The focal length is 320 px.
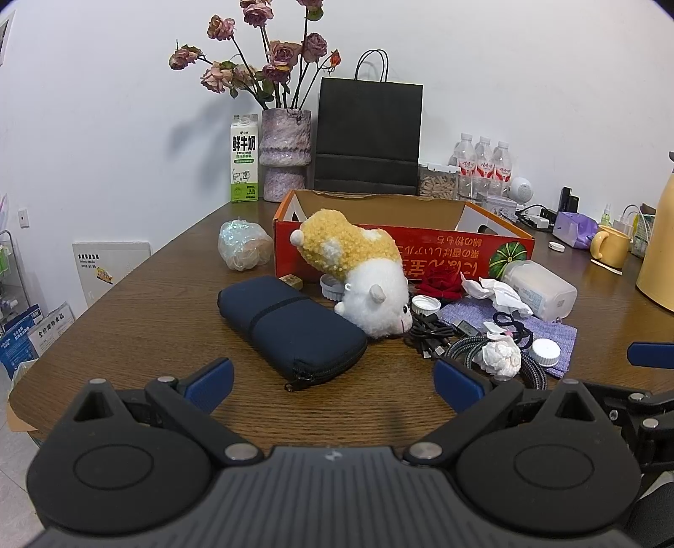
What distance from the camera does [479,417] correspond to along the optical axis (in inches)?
2.84

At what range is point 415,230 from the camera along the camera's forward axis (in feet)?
1.11

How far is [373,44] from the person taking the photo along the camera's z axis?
68.5 cm

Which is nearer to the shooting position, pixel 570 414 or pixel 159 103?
pixel 570 414

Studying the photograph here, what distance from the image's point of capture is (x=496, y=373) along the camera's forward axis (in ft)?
0.72

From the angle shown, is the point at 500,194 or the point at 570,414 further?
the point at 500,194

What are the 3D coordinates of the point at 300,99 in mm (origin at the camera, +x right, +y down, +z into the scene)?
(-94, -500, 754)

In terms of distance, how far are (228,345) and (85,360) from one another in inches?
5.47

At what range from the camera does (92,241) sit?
0.94m

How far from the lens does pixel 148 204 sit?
35.34 inches

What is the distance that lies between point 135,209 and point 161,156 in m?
0.21

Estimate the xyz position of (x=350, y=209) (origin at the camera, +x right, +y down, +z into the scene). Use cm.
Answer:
(2.8, -13.0, 55.3)

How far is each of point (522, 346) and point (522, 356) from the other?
0.052 feet

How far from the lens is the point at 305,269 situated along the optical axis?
355 millimetres

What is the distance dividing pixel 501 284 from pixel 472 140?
2.202ft

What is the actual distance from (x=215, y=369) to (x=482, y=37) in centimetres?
104.3

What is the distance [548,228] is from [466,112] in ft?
1.36

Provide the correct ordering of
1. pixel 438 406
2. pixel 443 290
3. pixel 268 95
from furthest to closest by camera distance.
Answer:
pixel 268 95, pixel 443 290, pixel 438 406

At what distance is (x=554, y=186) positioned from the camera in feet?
2.71

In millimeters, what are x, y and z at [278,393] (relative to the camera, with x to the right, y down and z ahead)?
(-40, 78, 209)

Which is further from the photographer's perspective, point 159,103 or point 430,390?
point 159,103

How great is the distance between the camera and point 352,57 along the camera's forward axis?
706 millimetres

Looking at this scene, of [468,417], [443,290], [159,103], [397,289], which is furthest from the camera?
[159,103]
